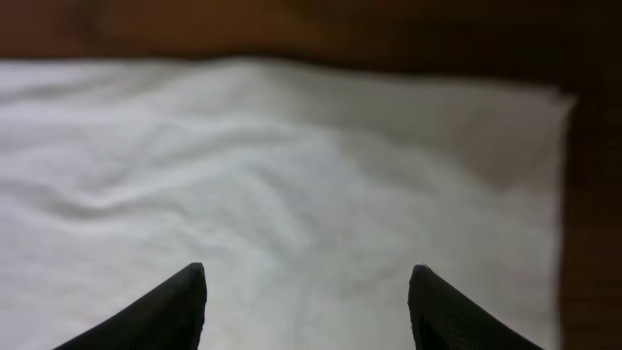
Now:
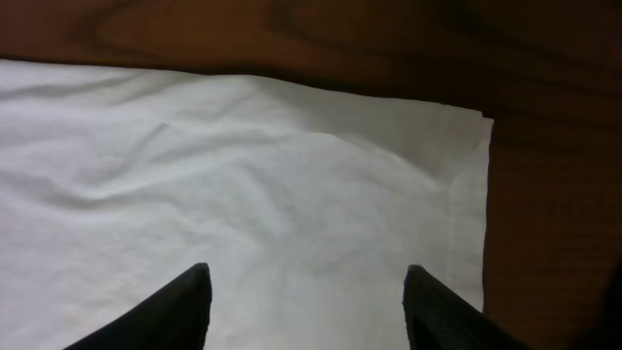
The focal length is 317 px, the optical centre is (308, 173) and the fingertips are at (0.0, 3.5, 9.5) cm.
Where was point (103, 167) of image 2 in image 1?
[102, 173]
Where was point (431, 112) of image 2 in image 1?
[484, 97]
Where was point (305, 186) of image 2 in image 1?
[325, 191]
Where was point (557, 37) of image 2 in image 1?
out of view
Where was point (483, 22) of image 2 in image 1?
out of view
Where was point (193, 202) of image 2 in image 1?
[200, 210]
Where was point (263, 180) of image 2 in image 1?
[277, 184]
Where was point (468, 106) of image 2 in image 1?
[540, 78]
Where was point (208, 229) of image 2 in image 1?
[217, 241]
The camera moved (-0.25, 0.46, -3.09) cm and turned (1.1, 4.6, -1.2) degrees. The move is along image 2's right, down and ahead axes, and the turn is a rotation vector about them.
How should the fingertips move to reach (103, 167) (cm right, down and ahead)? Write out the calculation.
In image 1: (102, 173)
Lens distortion: small
Corrected for the turn = (102, 173) rotated by (-1.1, -4.6, 1.2) degrees = (64, 174)
Shift in x = 64 - 103 = -39 px
Pixels from centre = 64 - 308 = -244 px
Depth = (focal length * move right - pixels from centre * move ahead) / shift = (317 * (-0.25) - (-244) * (-3.09)) / (-39) = (-79.25 - 753.96) / (-39) = -833.21 / (-39) = 21.4 cm
Right of the camera: about -14.0 cm
Down from the camera: about -0.4 cm
From the fingertips = (right, down, depth) - fingertips = (-14.0, -0.4, 21.4) - (0.0, 3.5, 9.5) = (-14.0, -3.9, 11.9) cm
Between the fingers? no
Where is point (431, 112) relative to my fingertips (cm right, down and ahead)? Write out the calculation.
In image 1: (484, 97)
Lens distortion: small
Corrected for the turn = (484, 97) rotated by (-1.1, -4.6, 1.2) degrees = (453, 110)
Shift in x = 453 - 431 = 22 px
Pixels from centre = 453 - 308 = 145 px
Depth = (focal length * move right - pixels from centre * move ahead) / shift = (317 * (-0.25) - 145 * (-3.09)) / 22 = (-79.25 - (-448.05)) / 22 = 368.8 / 22 = 16.8 cm
Right of the camera = (x - centre x) * depth / focal length = (431 - 308) * 16.8 / 317 = 6.5 cm
Down from the camera = (y - centre y) * depth / focal length = (112 - 173) * 16.8 / 317 = -3.2 cm
From the fingertips = (right, down, depth) - fingertips = (6.5, -3.2, 16.8) - (0.0, 3.5, 9.5) = (6.5, -6.7, 7.3) cm
Between the fingers? no
